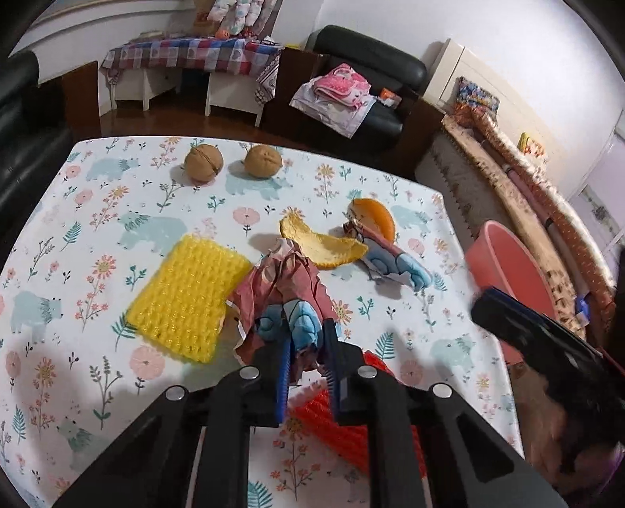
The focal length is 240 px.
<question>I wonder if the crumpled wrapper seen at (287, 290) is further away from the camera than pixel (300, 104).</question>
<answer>No</answer>
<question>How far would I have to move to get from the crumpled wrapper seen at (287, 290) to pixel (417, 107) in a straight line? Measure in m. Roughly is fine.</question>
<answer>1.31 meters</answer>
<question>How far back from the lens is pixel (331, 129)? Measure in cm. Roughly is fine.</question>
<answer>119 centimeters</answer>
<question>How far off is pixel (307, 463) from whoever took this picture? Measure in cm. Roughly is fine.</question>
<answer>10 centimeters</answer>
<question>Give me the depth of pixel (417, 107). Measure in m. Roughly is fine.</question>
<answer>1.02 meters</answer>
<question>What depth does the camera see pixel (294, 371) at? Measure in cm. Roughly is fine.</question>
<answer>11 centimeters</answer>
